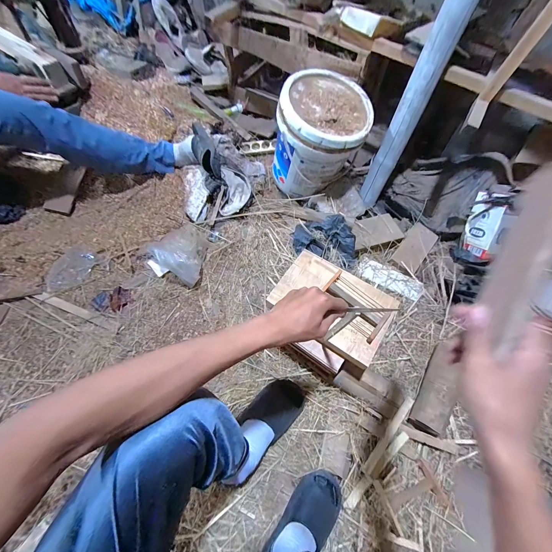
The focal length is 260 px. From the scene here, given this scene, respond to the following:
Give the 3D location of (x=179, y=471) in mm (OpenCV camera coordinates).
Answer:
(-108, 221, 298)

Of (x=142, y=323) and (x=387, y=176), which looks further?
(x=387, y=176)

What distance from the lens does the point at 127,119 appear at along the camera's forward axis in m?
1.009

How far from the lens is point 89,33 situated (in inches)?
51.91

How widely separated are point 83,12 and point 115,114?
34.31 inches

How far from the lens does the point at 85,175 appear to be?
3.013 feet

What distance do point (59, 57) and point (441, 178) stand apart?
1.401m

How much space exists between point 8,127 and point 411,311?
50.39 inches

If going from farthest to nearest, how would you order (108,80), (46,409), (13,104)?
(108,80) → (13,104) → (46,409)

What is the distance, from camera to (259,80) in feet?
4.143

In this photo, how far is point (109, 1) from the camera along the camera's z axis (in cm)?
136.6

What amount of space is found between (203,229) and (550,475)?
1.138 meters

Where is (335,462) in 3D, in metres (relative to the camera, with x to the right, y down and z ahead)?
(0.149, 0.462, 0.651)

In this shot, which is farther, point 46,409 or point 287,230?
point 287,230

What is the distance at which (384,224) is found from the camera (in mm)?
979

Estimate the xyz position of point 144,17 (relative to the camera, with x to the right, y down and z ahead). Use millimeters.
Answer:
(-671, -1330, 1346)

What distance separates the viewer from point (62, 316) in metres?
0.748

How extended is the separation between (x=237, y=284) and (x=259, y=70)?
3.513 ft

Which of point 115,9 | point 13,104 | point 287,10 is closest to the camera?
point 13,104

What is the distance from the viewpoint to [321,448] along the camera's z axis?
2.181 ft

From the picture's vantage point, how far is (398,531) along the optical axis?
578 millimetres

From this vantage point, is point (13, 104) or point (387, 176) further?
point (387, 176)

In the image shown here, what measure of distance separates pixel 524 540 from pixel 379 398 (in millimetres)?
502
